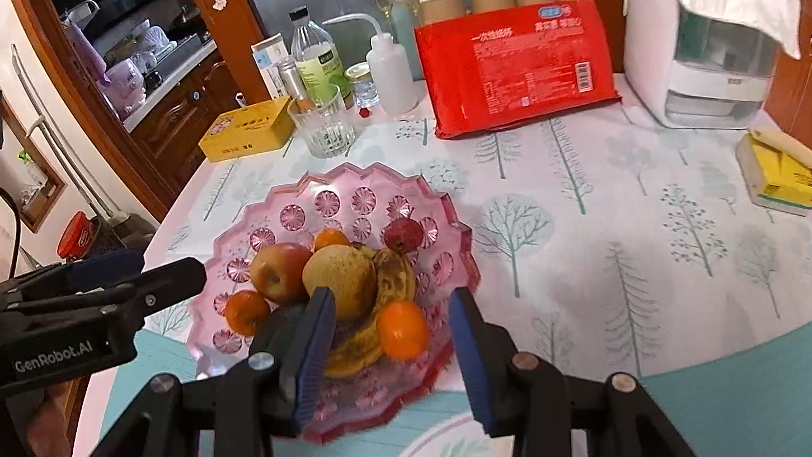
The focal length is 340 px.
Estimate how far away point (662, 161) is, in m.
0.34
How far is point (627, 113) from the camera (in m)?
0.42
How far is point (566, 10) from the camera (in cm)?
35.9
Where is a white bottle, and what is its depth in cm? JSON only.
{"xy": [388, 62], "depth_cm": 48.5}
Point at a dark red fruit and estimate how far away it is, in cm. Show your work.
Pixel: (404, 234)
Edges: (386, 226), (419, 243)
Size in the image = sqrt((419 - 386)**2 + (243 - 226)**2) = 37 px
Physical size ~ 3.4 cm
Depth = focal length * physical size / size in the image = 340 * 3.4 / 37 = 31.2 cm
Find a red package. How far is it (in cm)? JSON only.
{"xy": [497, 69], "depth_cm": 39.5}
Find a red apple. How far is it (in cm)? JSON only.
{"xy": [276, 269], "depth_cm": 30.3}
